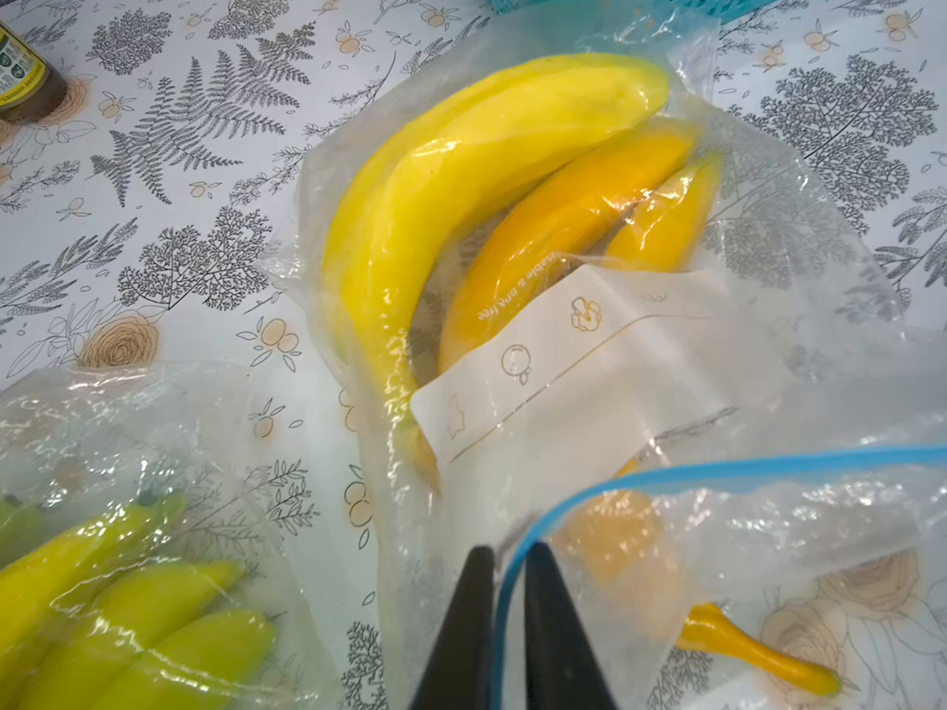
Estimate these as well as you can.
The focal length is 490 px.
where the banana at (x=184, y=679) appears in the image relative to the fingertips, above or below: below
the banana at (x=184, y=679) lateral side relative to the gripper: left
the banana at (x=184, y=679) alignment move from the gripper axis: 10.3 centimetres to the left and 8.9 centimetres down
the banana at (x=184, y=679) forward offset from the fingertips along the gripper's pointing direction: 2.6 centimetres
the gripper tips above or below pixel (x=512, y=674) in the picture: above
